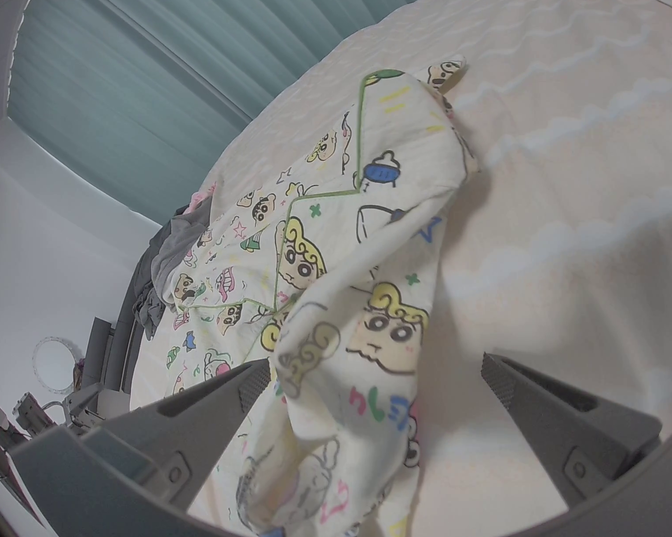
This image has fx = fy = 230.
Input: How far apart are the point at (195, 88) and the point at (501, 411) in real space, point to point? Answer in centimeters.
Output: 181 cm.
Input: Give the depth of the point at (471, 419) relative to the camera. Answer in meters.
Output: 0.08 m.
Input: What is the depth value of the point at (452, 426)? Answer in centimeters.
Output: 8 cm.
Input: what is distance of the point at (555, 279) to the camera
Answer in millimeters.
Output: 74 mm.
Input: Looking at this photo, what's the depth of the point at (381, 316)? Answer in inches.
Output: 4 in.
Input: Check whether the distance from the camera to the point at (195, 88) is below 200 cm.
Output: Yes.
